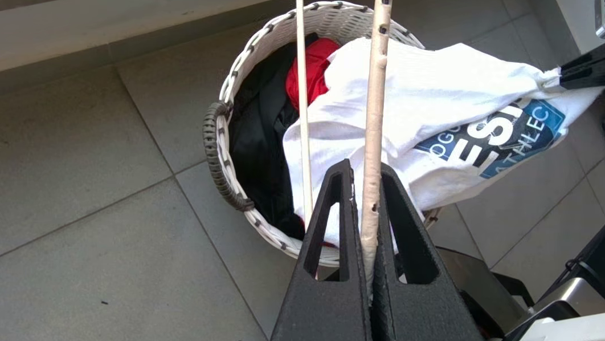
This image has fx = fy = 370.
What's the z-distance of the spot at [12, 182] from the camera? Report lengths in m.
Answer:
0.630 metres
Estimate how far from the lens the spot at [580, 179] is. Report lengths in m.
Answer:
1.218 metres
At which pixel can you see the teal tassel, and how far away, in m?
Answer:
I don't see the teal tassel anywhere in the frame.
